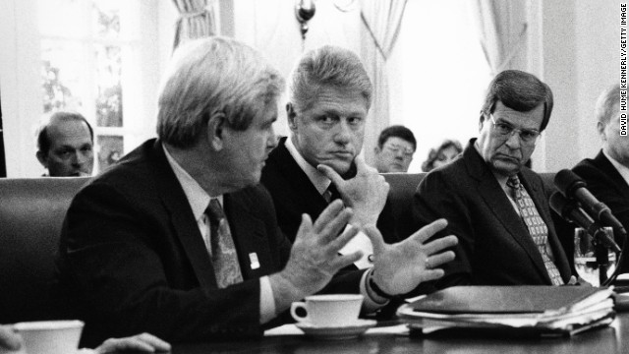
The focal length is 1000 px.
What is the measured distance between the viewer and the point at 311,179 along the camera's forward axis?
9.89 feet

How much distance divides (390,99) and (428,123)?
1.33 ft

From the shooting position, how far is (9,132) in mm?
5742

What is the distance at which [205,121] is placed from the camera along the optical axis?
2201mm

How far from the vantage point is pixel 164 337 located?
1.95m

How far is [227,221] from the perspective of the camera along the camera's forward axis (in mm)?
2328

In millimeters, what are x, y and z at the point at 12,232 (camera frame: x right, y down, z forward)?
(-700, 129, 2309)

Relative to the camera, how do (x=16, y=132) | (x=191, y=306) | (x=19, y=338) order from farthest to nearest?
(x=16, y=132), (x=191, y=306), (x=19, y=338)

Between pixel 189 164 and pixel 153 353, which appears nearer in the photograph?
pixel 153 353

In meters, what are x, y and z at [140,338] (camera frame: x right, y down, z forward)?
(-0.29, 0.27, 1.67)

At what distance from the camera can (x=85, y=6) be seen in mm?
6301

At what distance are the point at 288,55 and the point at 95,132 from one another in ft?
5.33

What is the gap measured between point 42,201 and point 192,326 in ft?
2.16

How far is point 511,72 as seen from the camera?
11.2 ft

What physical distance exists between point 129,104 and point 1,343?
5.22m

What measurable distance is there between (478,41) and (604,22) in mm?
1064

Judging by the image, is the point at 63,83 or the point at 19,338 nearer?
the point at 19,338

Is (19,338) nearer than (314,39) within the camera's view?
Yes

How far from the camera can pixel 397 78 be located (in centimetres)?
820

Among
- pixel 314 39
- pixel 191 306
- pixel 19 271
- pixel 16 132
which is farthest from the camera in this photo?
pixel 314 39

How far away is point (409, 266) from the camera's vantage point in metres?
2.16

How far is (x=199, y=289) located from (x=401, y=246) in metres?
0.45
